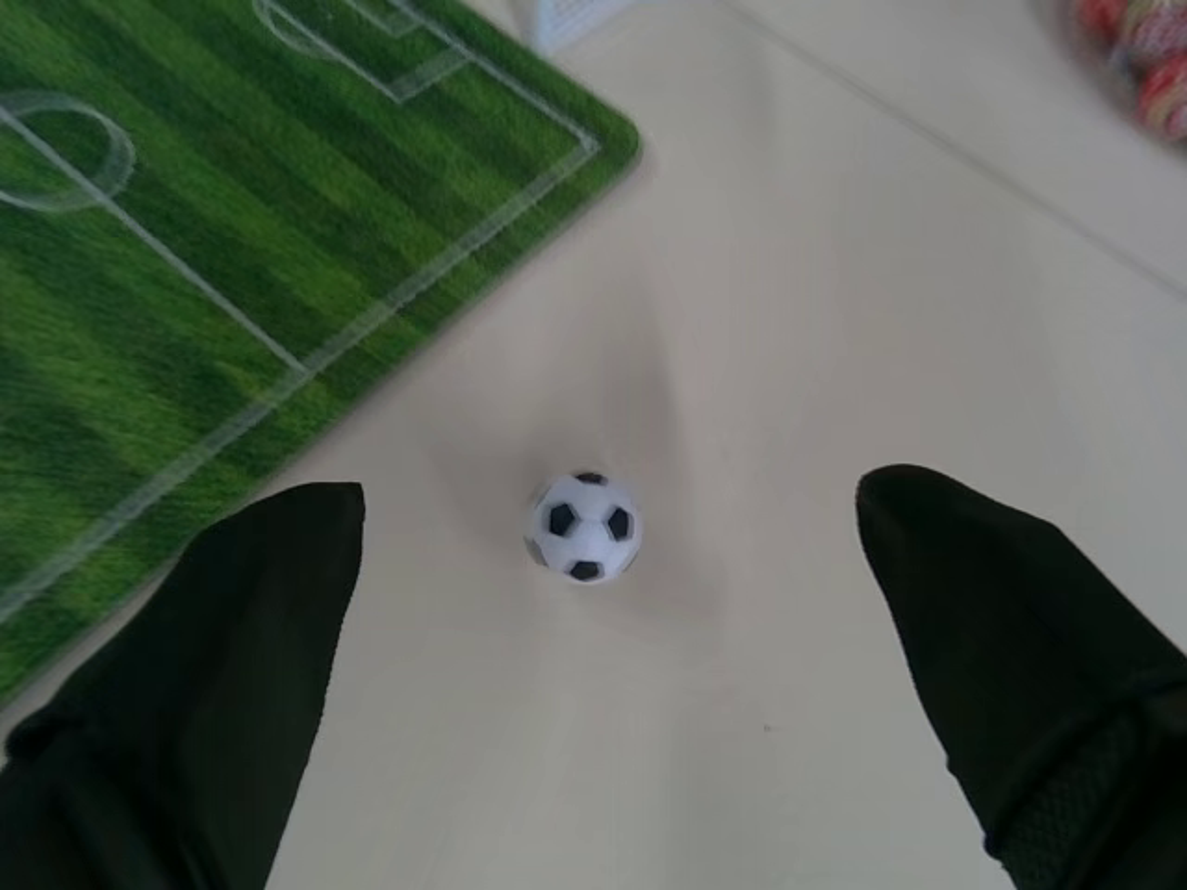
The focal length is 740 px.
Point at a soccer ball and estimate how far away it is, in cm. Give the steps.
Position in the image: (583, 525)
Opposite edges: (536, 502), (637, 552)
Size in the image = √((637 - 536)² + (552 - 502)²) = 113 px
Physical size ≈ 2.1 cm
Distance from the camera = focal length × physical size / size in the image = 740 × 2.1 / 113 = 13.8 cm
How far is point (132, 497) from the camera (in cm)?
14.8
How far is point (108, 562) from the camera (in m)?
0.141
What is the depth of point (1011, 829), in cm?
6.9
